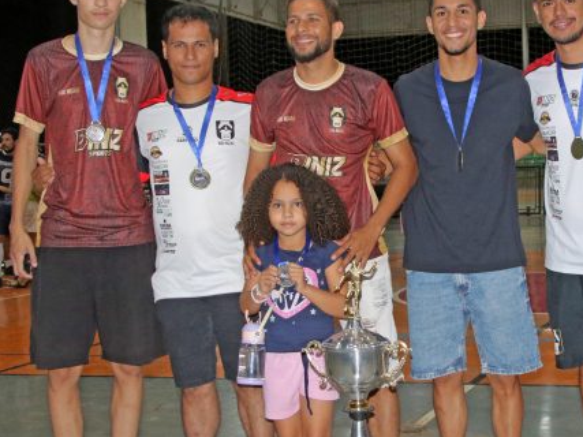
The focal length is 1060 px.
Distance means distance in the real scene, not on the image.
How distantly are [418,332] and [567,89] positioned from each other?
1002mm

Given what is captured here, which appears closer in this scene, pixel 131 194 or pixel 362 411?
pixel 362 411

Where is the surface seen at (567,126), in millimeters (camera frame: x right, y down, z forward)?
(955, -321, 3598)

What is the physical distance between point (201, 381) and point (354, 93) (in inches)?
46.6

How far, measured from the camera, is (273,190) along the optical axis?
11.2 feet

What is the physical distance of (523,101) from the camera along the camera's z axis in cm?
367

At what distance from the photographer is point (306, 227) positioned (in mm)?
3443

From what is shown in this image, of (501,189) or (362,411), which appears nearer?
(362,411)

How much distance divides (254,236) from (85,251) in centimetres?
72

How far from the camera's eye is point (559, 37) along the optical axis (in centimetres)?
361

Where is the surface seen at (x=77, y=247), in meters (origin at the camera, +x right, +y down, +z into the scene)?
(-0.75, 0.10, 3.86)

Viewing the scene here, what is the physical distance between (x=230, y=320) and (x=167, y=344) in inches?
10.5

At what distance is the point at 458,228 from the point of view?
142 inches

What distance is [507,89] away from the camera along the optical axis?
12.0 ft

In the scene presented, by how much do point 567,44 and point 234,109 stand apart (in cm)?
122

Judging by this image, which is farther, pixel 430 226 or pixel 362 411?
pixel 430 226

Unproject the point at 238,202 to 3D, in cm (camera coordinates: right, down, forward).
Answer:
(-19, -6, 386)

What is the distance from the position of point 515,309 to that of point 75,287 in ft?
5.13

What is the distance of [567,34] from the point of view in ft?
11.8

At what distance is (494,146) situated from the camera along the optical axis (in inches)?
142

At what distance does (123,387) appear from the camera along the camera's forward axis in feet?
13.0
